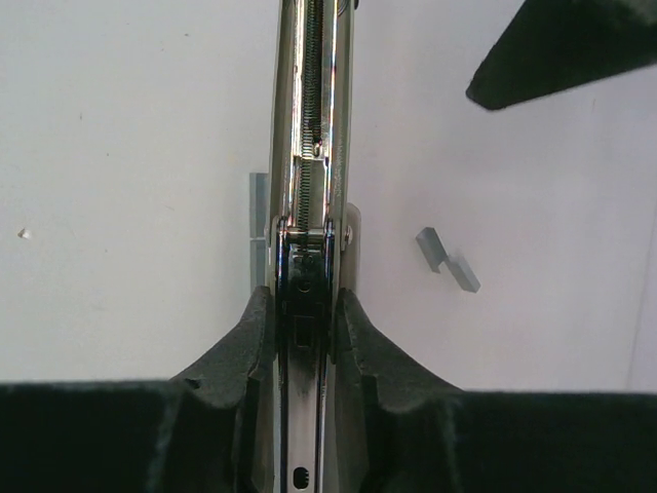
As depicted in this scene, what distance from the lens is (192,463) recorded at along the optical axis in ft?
0.116

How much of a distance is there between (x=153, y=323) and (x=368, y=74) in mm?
191

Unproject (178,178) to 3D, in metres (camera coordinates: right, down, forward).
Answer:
(-0.074, -0.034, 0.216)

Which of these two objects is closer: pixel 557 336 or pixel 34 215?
pixel 34 215

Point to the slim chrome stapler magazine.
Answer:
[314,154]

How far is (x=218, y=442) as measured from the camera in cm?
4.3

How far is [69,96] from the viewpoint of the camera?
18.5 cm

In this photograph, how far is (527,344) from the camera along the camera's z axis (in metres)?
0.415

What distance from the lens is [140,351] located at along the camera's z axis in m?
0.216

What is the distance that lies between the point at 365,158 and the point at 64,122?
0.547 feet

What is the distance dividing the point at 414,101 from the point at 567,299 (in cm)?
27.8

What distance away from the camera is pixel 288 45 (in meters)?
0.128

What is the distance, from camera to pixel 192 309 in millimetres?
228

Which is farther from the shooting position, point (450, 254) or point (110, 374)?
point (450, 254)

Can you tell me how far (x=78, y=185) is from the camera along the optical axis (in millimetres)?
192

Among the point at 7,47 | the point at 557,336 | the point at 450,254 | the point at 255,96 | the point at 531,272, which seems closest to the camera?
the point at 7,47

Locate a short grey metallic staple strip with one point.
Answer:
(258,221)

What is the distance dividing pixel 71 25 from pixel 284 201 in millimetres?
137

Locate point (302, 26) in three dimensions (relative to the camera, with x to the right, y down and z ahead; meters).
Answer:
(-0.008, -0.063, 0.126)
